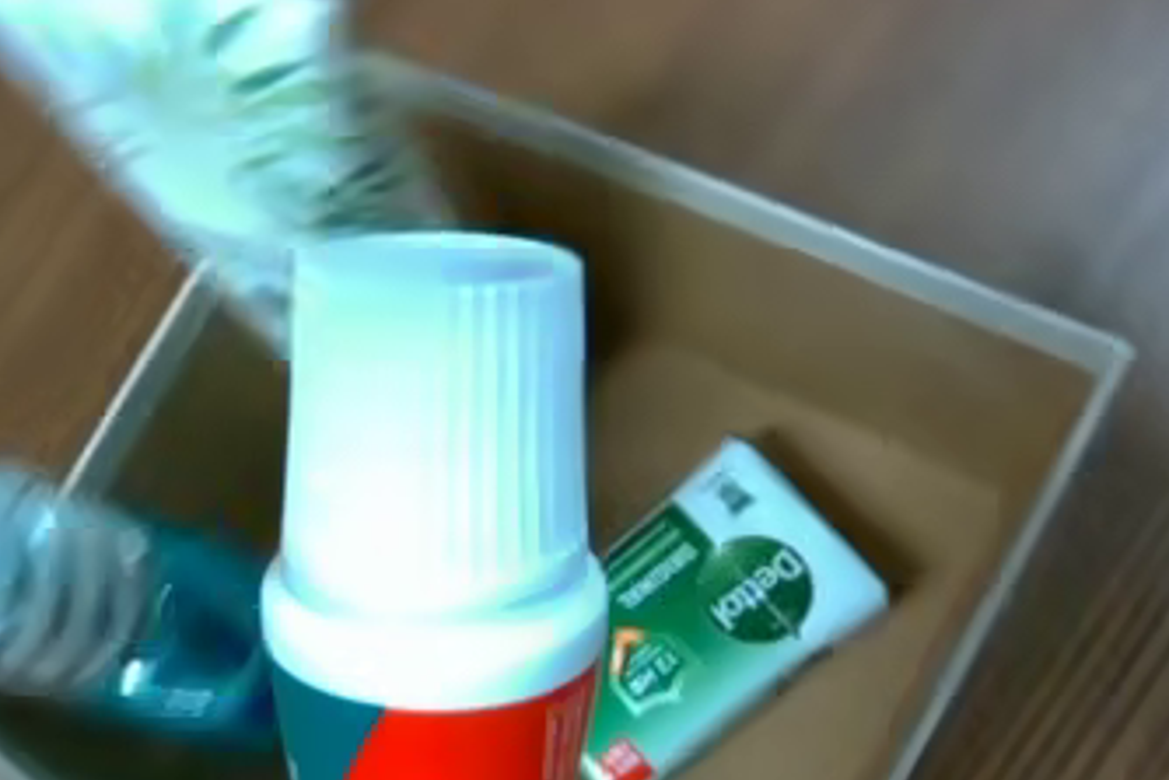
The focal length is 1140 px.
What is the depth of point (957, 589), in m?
0.297
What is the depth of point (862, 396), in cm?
29.0
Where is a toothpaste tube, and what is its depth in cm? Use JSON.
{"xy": [435, 578], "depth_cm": 6.2}
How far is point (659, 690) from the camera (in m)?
0.284
